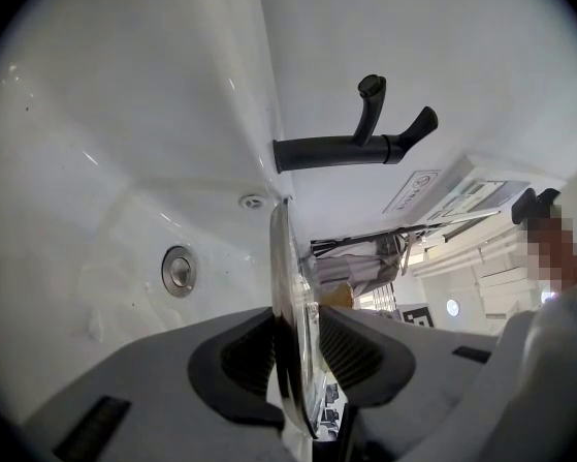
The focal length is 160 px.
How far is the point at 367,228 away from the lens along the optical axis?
0.703m

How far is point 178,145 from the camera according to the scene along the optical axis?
0.308 ft

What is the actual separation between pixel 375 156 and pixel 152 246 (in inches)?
10.98

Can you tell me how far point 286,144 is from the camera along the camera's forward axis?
0.594ft

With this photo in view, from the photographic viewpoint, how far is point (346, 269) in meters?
0.855

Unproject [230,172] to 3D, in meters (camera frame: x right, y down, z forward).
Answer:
(-0.052, -0.053, 0.131)

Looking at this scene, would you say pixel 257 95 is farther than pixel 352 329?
Yes

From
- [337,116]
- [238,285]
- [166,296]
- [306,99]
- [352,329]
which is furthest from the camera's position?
[238,285]

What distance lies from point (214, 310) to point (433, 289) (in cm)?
603.5

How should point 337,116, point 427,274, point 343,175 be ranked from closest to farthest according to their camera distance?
point 337,116 < point 343,175 < point 427,274

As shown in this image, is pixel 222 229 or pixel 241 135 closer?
pixel 241 135

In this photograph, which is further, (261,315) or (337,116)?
(337,116)

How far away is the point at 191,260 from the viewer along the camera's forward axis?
0.588ft

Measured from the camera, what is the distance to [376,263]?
86.9cm

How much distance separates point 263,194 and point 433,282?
19.811 ft

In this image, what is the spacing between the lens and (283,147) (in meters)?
0.180

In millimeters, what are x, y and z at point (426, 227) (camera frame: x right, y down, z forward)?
(779, -14, 698)

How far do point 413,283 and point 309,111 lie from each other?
585.0 centimetres

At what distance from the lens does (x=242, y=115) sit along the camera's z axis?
0.089 meters

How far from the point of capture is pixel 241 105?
0.085 m

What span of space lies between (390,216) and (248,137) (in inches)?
27.62

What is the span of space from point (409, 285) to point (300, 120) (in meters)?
5.757

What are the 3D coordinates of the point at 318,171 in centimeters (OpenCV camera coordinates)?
(7.1, -14.3, 35.2)
